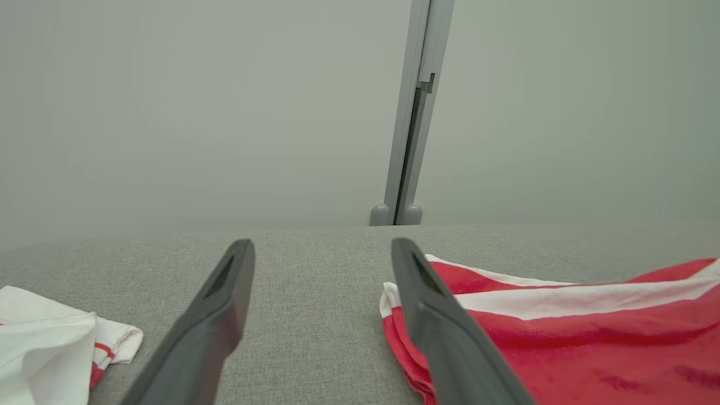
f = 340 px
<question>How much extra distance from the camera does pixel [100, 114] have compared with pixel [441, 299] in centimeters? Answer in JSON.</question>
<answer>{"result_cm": 48.0}</answer>
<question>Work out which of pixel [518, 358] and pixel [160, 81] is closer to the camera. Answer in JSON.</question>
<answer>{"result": "pixel [518, 358]"}</answer>
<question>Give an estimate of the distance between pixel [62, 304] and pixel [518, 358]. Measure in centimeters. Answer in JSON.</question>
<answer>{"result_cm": 33.2}</answer>
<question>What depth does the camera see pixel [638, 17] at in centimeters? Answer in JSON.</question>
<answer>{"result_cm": 67.0}</answer>
